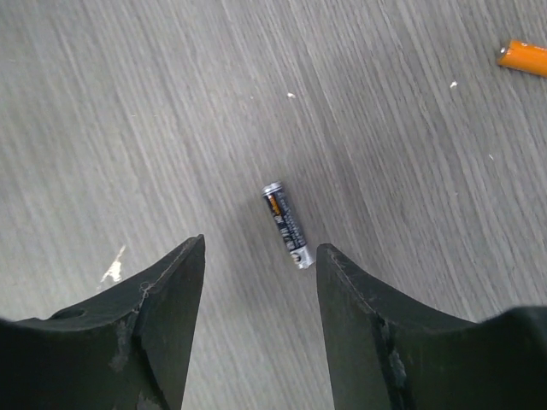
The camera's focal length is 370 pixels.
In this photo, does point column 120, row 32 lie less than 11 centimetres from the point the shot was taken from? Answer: No
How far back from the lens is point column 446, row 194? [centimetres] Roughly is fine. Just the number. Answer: 17
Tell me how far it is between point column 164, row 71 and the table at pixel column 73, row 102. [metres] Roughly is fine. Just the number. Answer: 0.05
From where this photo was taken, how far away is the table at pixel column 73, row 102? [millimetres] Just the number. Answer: 188
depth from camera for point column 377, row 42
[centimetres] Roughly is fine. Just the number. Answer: 17
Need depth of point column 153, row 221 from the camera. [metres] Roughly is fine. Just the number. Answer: 0.19
